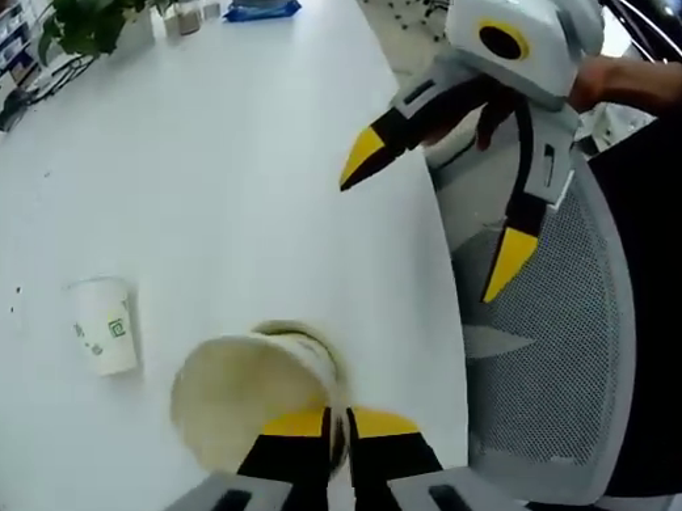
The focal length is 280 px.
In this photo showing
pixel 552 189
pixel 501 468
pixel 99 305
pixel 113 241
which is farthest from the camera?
pixel 113 241

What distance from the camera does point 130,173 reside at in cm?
27.1

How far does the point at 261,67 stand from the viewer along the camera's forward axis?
373mm

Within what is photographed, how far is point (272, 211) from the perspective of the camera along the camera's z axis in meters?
0.28

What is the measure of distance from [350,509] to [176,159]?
442 millimetres

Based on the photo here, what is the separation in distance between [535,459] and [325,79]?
1.887ft

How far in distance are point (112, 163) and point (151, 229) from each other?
0.15 meters

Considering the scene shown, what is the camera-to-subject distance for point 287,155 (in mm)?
312

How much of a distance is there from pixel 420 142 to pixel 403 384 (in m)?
0.22

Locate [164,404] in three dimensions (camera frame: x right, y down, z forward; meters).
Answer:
(-0.168, 0.138, 0.197)

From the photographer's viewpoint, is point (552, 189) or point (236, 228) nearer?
point (552, 189)

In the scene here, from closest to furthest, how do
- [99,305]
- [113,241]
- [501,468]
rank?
[99,305]
[501,468]
[113,241]

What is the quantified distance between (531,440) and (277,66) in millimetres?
624

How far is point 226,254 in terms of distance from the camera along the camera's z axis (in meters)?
0.26

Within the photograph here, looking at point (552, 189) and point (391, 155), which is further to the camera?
point (391, 155)

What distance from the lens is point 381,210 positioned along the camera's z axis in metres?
0.31

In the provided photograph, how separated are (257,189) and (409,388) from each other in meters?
0.26

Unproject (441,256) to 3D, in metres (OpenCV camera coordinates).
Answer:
(0.113, 0.000, 0.300)

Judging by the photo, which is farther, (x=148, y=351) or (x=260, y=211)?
(x=260, y=211)

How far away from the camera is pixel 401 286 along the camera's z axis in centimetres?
28.0

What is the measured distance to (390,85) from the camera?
0.40 metres

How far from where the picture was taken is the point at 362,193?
0.31m

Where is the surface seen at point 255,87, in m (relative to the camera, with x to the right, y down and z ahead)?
(-0.127, -0.258, 0.351)
